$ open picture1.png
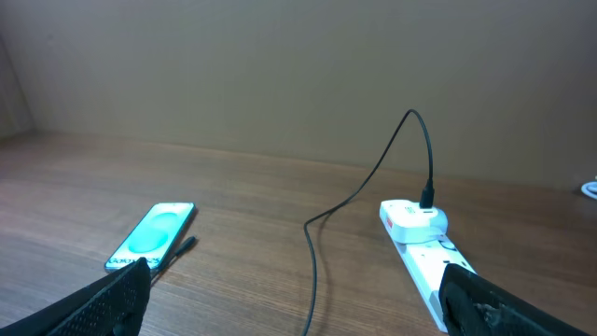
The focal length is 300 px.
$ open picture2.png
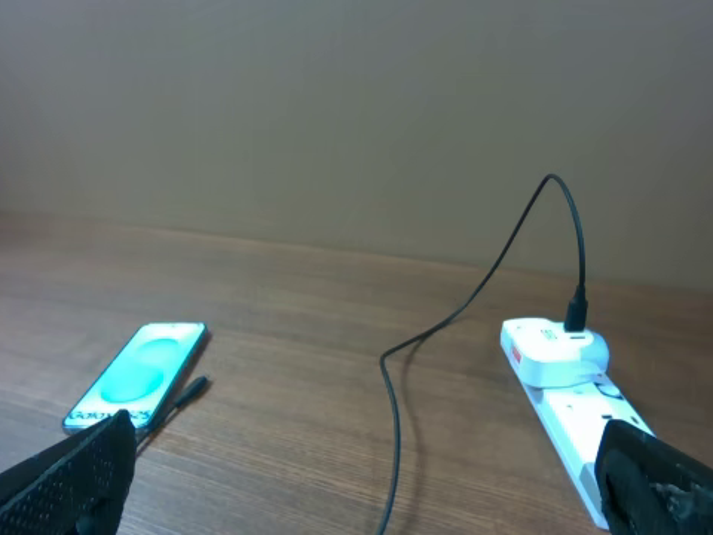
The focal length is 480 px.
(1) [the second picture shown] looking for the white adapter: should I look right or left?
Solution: right
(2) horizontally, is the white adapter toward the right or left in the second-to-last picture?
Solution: right
